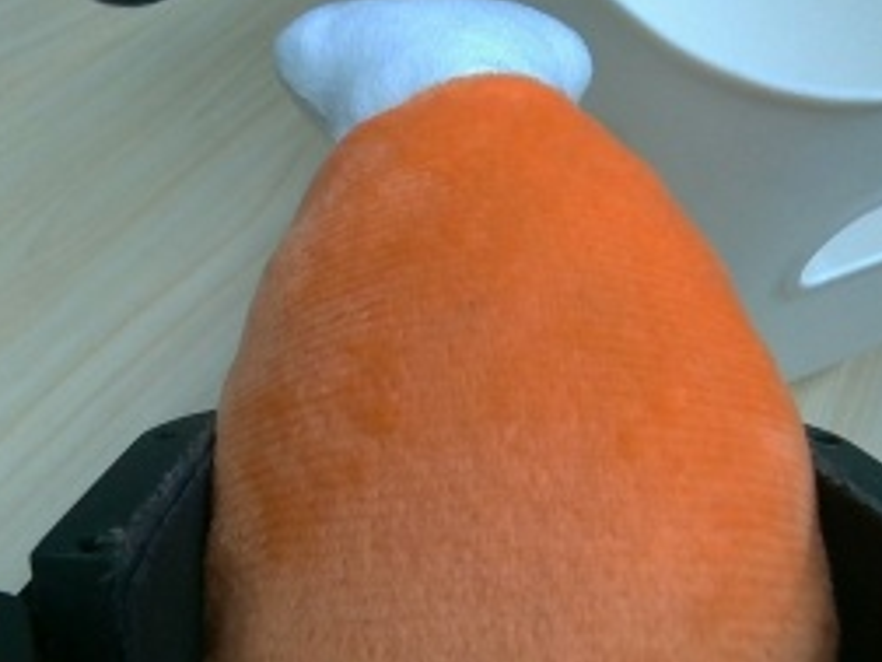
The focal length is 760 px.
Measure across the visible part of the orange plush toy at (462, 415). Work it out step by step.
Real size ≈ 6.2 cm
Edge pixels: (222, 415), (796, 415)
Size in pixels = 796 - 222 = 574 px
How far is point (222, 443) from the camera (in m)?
0.09
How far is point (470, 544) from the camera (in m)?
0.07
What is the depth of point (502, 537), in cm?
6.7
